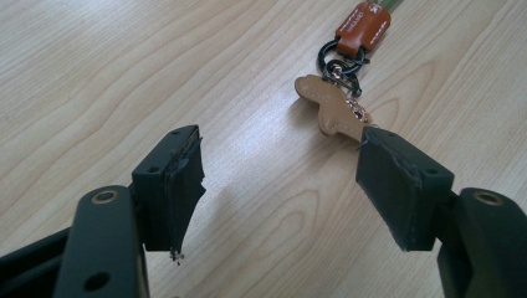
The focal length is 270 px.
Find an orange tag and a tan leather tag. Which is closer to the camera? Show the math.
Orange tag: pixel (363, 25), depth ≈ 16.6 cm
Tan leather tag: pixel (329, 108), depth ≈ 13.9 cm
Compare the depths: 13.9 < 16.6
Answer: tan leather tag
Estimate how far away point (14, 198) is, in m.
0.14
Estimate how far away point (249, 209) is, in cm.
13.9
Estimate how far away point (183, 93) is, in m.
0.16
